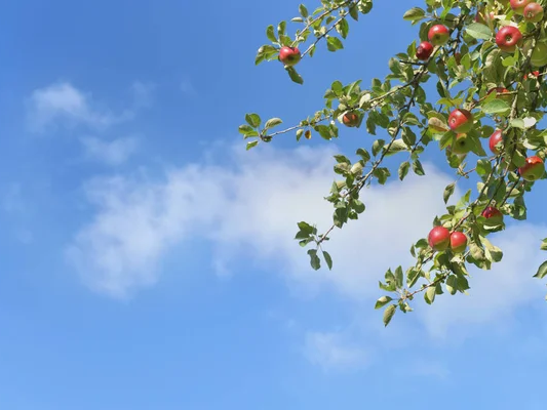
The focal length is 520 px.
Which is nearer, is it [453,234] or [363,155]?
[453,234]

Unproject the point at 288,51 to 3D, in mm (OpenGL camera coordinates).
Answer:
(128, 1235, -4210)

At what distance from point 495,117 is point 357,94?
95cm

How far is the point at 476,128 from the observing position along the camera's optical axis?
2.85m

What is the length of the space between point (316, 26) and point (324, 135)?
102cm

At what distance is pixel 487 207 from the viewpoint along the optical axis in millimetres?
3264

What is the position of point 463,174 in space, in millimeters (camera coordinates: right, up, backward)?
(1359, 216, -3727)

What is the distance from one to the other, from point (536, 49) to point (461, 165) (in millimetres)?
1178

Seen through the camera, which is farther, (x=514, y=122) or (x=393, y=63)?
(x=393, y=63)

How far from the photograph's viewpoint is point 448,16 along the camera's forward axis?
3.82m

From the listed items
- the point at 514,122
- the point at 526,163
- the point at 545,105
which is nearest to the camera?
the point at 514,122

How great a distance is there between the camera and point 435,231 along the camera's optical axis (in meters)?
3.13

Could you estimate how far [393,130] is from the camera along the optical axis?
3979 mm

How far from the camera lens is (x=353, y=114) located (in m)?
3.81

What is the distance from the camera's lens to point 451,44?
4.07 metres

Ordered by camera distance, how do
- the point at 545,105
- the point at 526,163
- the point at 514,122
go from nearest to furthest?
1. the point at 514,122
2. the point at 526,163
3. the point at 545,105

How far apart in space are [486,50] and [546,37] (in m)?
0.31

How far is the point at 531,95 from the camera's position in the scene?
300 centimetres

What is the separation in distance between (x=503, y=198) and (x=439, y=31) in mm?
1248

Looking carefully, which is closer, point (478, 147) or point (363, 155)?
point (478, 147)

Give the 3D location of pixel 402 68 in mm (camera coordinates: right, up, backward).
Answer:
(963, 1017, -3877)

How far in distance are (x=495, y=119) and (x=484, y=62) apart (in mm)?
958

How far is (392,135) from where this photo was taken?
3.97 metres
